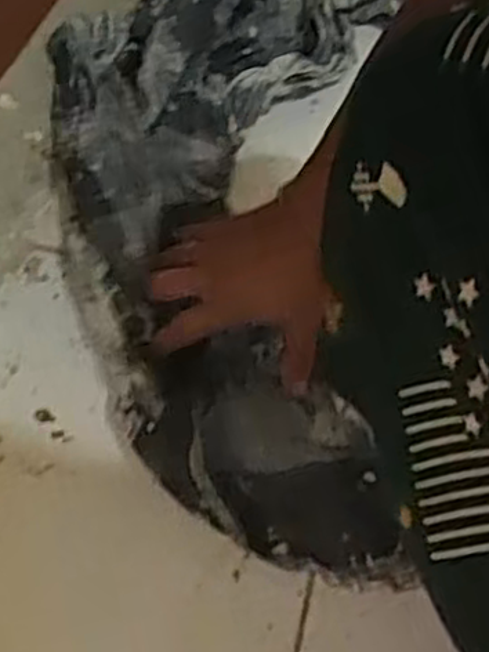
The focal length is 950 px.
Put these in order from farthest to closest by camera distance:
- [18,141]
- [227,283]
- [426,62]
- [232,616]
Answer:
[18,141], [227,283], [232,616], [426,62]

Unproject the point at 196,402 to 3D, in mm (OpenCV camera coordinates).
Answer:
(-33, 50, 642)

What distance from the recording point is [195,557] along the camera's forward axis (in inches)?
23.89

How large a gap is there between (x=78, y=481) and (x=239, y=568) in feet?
0.376

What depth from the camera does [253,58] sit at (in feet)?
2.721

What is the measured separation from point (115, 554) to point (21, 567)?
0.190ft

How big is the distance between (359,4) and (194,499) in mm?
504

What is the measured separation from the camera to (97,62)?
2.522 feet

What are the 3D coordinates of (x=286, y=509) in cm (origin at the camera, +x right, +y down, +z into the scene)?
(2.5, 11.3, 62.5)

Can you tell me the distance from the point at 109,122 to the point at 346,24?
0.272 metres

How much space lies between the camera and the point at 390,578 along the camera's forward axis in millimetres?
601

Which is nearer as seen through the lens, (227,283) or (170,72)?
(227,283)

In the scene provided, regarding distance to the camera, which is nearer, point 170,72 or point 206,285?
point 206,285

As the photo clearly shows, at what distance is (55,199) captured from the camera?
73.3 cm

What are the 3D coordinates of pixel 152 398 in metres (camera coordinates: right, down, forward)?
(-0.062, 0.048, 0.641)

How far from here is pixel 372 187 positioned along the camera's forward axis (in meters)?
0.397

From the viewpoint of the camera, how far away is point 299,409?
64.8 cm

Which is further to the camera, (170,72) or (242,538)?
(170,72)

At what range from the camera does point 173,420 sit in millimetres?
637

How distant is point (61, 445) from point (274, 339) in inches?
6.26

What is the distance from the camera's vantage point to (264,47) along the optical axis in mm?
838

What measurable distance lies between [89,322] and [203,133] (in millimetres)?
185

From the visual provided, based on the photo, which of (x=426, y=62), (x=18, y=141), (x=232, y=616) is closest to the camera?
(x=426, y=62)
